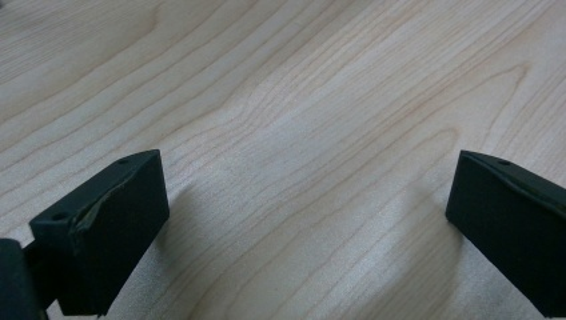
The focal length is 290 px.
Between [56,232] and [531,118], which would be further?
[531,118]

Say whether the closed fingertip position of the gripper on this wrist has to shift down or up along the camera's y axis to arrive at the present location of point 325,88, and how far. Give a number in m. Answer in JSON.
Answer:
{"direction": "up", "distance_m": 0.032}

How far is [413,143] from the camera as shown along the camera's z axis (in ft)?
0.364

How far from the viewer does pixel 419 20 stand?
5.41 inches

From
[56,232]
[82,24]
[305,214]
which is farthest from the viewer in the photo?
[82,24]

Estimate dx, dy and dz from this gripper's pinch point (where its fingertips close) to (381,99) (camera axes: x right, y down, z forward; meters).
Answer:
(0.030, -0.027, 0.008)

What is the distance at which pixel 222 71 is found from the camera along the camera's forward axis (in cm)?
12.6

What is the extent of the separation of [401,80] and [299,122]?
48 millimetres

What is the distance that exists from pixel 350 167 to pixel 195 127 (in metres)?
0.062

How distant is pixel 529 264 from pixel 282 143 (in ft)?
0.258

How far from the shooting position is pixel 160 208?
0.086 metres

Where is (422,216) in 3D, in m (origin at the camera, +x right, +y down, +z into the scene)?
(0.048, 0.019, 0.100)

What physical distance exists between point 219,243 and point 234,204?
0.014 m

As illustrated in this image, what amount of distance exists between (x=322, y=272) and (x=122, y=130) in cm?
9.3

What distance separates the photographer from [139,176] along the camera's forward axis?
74 mm

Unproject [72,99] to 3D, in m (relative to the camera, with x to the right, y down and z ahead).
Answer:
(-0.088, -0.026, 0.120)

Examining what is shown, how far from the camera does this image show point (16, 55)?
0.130 metres

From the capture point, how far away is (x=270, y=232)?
98 millimetres

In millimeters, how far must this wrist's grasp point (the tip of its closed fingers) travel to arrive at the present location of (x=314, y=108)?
24

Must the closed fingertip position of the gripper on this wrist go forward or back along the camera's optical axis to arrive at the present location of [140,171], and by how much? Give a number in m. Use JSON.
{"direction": "back", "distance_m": 0.036}

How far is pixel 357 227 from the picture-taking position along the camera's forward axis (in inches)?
3.86

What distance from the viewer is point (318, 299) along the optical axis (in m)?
0.089

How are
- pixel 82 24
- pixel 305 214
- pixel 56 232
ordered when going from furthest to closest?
pixel 82 24, pixel 305 214, pixel 56 232

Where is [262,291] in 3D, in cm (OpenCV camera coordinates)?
(-0.7, 4.1, 9.0)

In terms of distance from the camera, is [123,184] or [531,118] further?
[531,118]

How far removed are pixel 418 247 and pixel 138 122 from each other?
114 mm
